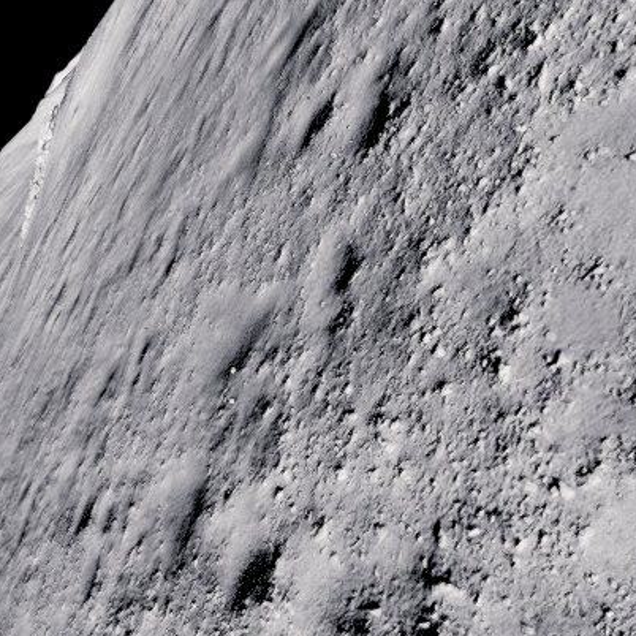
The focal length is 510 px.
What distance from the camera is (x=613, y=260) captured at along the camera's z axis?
2517 millimetres

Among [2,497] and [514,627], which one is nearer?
[514,627]

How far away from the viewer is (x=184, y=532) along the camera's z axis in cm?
465

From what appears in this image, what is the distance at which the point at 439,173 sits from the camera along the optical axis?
3.56 metres

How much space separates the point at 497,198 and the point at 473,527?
1.79m

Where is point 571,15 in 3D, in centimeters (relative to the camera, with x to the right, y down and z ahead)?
(149, -182, 311)

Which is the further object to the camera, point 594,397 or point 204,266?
point 204,266

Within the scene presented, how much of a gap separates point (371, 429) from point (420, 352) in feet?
1.90

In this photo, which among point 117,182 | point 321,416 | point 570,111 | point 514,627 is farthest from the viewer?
point 117,182

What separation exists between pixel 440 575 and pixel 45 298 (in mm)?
17103

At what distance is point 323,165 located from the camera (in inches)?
189

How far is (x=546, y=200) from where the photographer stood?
9.41 ft

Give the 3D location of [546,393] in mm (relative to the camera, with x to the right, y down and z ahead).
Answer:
(1031, 329, 2566)

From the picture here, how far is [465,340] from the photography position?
299cm

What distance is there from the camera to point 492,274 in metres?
2.98

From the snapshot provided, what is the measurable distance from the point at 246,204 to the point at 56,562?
571 cm

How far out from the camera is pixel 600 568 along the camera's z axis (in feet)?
7.28

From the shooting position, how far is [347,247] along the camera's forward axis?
410cm

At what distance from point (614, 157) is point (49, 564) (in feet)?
27.2

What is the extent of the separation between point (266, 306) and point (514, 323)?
2.50 meters

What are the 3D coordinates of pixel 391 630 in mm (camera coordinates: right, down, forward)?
(343, 1563, 2804)

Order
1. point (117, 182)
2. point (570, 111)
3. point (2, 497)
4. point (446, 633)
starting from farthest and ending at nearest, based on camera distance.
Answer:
point (117, 182), point (2, 497), point (570, 111), point (446, 633)

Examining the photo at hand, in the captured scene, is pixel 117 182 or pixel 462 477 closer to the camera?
pixel 462 477
